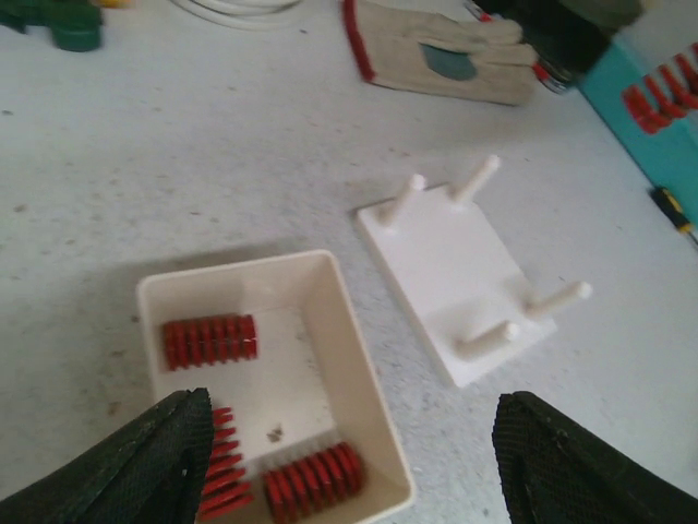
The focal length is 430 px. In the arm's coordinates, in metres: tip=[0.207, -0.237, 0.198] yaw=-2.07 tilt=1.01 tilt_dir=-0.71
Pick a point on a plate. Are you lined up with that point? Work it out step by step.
Plate: pixel (458, 274)
Going straight down, the gripper lands at: (263, 475)
Gap right in the image ~ 0.144 m
Gap up in the image ~ 0.155 m
Image right, in the arm's axes = (cos(yaw), sin(yaw)) = (cos(-2.07), sin(-2.07)) = (-0.479, -0.878)
Image up, in the arm's axes = (-sin(yaw), cos(yaw)) = (0.878, -0.479)
Move = gap right * image right + gap up * image up = 0.144 * (-0.479, -0.878) + 0.155 * (0.878, -0.479) = (0.067, -0.201) m
Goal = tip + move = (0.207, -0.237) + (0.067, -0.201) = (0.274, -0.438) m
Length of the move = sqrt(0.067**2 + (-0.201)**2) = 0.212 m
Lined up (within 0.02 m)? 0.212 >= 0.02, so no
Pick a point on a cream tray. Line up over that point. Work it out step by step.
Cream tray: pixel (360, 372)
Going straight down, the gripper lands at: (263, 475)
Gap right in the image ~ 0.044 m
Gap up in the image ~ 0.050 m
Image right, in the arm's axes = (cos(yaw), sin(yaw)) = (cos(-2.07), sin(-2.07)) = (-0.479, -0.878)
Image up, in the arm's axes = (-sin(yaw), cos(yaw)) = (0.878, -0.479)
Move = gap right * image right + gap up * image up = 0.044 * (-0.479, -0.878) + 0.050 * (0.878, -0.479) = (0.023, -0.063) m
Goal = tip + move = (0.207, -0.237) + (0.023, -0.063) = (0.230, -0.300) m
Length of the move = sqrt(0.023**2 + (-0.063)**2) = 0.067 m
Already lined up (within 0.02 m)? 0.067 >= 0.02, so no
